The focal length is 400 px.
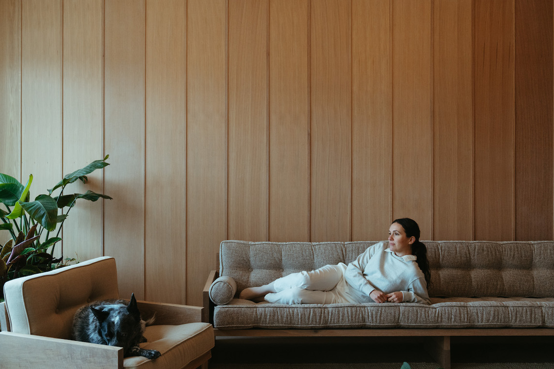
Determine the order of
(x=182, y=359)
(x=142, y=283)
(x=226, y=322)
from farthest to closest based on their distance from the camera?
(x=142, y=283), (x=226, y=322), (x=182, y=359)

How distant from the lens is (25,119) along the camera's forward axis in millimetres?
3409

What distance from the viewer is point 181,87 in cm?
340

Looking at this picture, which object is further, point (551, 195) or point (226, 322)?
point (551, 195)

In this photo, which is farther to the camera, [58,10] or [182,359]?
[58,10]

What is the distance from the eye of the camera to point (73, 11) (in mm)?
3397

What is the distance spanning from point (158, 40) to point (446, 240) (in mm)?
2976

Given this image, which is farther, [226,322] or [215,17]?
[215,17]

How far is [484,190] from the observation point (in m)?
3.47

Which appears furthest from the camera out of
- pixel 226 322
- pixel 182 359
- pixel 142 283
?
pixel 142 283

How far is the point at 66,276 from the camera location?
6.76ft

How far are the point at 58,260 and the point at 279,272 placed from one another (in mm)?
1570

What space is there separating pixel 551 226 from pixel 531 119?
0.94 m

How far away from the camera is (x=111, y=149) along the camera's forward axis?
339 centimetres

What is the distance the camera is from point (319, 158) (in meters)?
3.43

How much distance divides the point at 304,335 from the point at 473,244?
1553 millimetres

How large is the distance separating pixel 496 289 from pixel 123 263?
2970 millimetres

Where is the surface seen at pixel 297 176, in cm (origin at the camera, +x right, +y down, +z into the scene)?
(17, -7, 342)

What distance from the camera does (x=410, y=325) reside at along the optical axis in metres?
2.59

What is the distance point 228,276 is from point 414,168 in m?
1.81

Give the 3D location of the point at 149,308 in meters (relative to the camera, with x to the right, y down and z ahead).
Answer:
(-0.77, 0.75, 2.43)

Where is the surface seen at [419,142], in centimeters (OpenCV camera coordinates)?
(122, -36, 346)

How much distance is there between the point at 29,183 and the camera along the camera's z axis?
9.35ft
